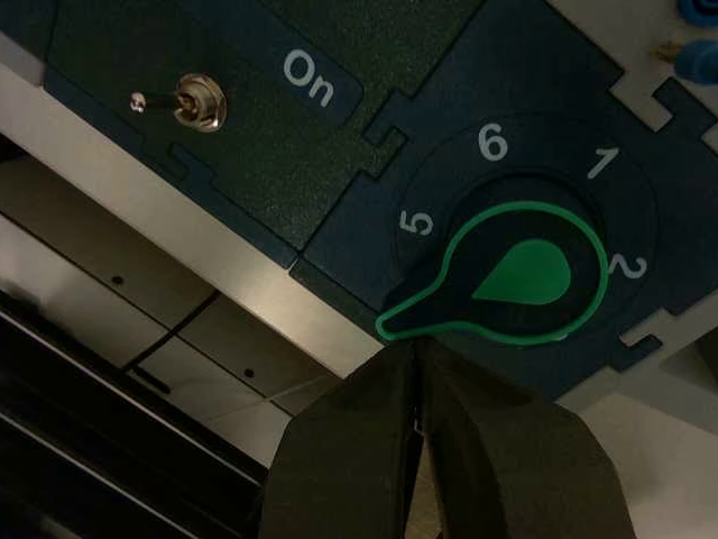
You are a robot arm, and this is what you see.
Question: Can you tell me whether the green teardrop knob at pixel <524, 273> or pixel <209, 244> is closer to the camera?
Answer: That would be the green teardrop knob at pixel <524, 273>.

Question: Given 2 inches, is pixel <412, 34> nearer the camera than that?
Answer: No

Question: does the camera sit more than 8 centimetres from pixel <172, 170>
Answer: Yes

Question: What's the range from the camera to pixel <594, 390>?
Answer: It's about 15.4 centimetres away.

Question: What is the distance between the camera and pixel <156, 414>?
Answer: The depth is 35.0 centimetres.

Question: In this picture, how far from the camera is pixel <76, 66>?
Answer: About 15.2 centimetres from the camera.

